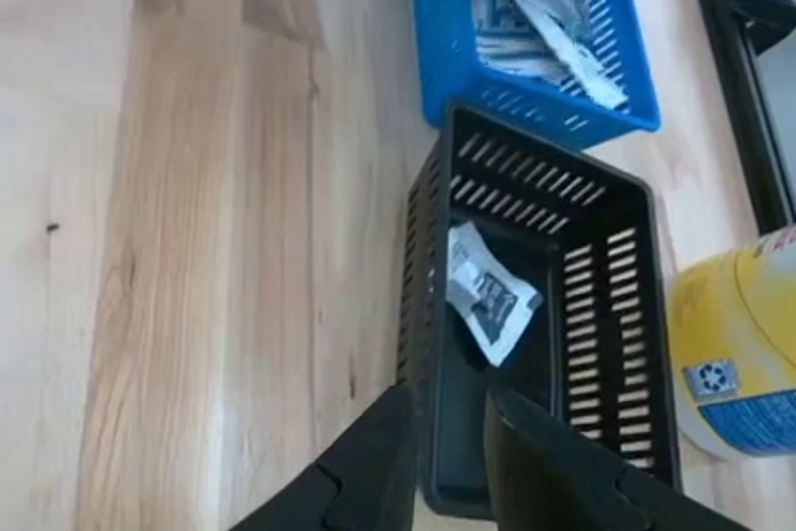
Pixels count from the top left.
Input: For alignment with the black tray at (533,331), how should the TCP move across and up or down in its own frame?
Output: 0.056 m to the right, then 0.059 m down.
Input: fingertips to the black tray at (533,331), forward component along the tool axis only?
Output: Approximately 0.174 m.
